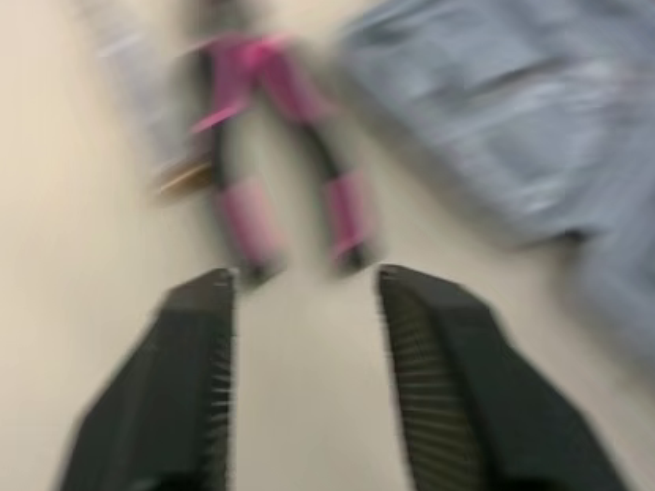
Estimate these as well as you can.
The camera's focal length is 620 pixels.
### How far apart, point to point, are the spot at pixel [395, 138] and the spot at pixel [228, 19]? Report lengths in metres. Roughly is fine.
0.08 metres

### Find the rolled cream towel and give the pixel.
rolled cream towel not found

### What's the length of the vector from the spot at pixel [565, 70] to the pink-and-black pliers seen at [226, 86]? Report lengths in metres. Roughly is fine.
0.15 metres

### Which one's further back, the spot at pixel [384, 19] or the spot at pixel [109, 172]?
the spot at pixel [384, 19]

